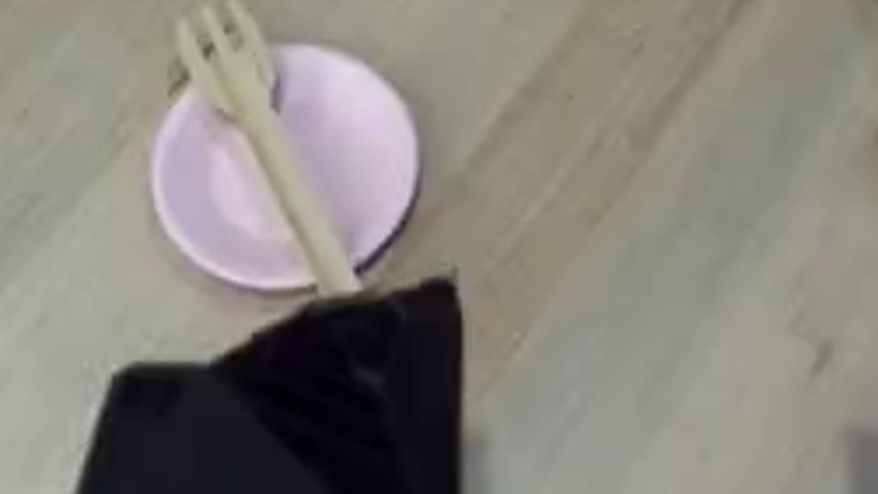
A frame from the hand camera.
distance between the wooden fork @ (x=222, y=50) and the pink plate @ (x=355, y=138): 5 cm
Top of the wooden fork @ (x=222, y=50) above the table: 2 cm
